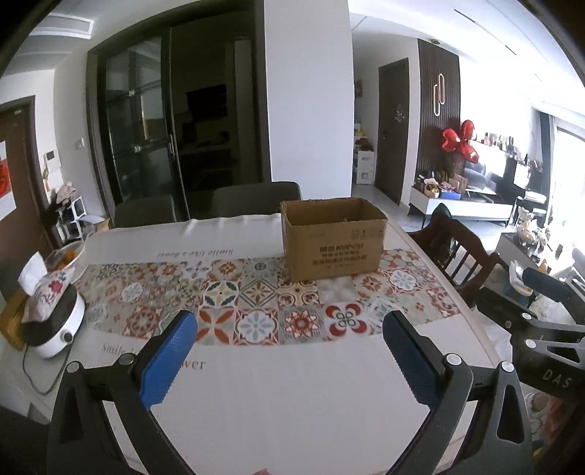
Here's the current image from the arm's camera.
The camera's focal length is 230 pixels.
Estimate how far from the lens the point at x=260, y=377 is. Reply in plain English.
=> The camera is 32.7 cm from the point at x=260, y=377.
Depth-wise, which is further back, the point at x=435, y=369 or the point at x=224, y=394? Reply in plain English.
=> The point at x=224, y=394, I'd say.
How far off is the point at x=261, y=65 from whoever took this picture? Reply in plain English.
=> The camera is 109.6 cm from the point at x=261, y=65.
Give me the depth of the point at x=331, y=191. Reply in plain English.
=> Estimated at 163.4 cm.
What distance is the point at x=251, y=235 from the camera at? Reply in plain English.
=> It's 73.4 cm away.
